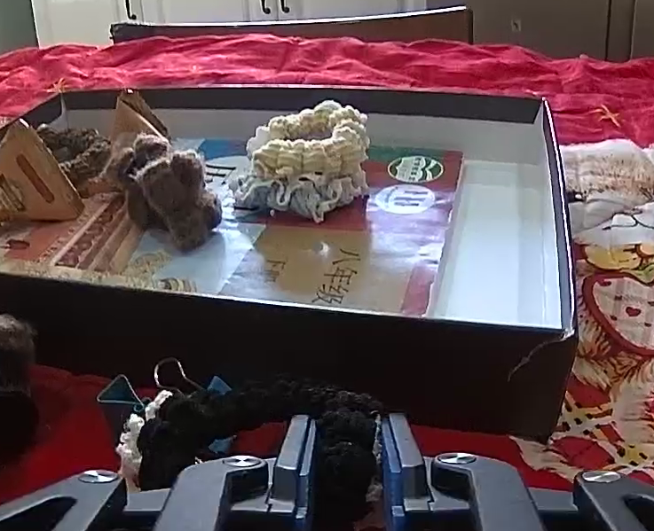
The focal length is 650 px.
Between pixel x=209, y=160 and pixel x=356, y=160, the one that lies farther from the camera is pixel x=209, y=160.
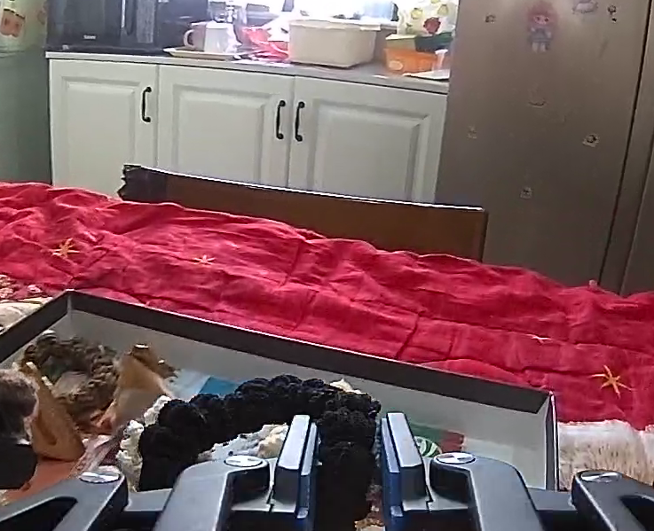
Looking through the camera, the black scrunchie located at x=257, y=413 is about 14.4 cm away.
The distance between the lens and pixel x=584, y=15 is 119.5 cm.
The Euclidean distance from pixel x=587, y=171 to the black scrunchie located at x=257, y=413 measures 130.4 cm.
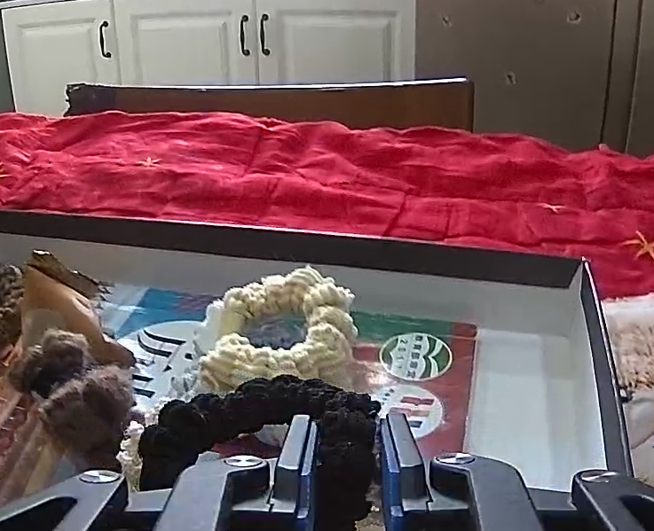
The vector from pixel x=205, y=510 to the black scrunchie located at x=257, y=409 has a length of 6.2 cm.
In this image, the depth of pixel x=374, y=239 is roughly 29.1 cm.
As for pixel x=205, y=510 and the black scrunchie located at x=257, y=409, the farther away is the black scrunchie located at x=257, y=409.
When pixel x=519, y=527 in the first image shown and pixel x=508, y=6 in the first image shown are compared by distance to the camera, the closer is pixel x=519, y=527 in the first image shown.
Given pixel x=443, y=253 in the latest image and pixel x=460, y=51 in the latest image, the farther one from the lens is pixel x=460, y=51 in the latest image.
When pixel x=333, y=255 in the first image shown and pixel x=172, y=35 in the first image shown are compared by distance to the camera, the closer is pixel x=333, y=255 in the first image shown.
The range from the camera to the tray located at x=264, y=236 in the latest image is 30.2 cm.
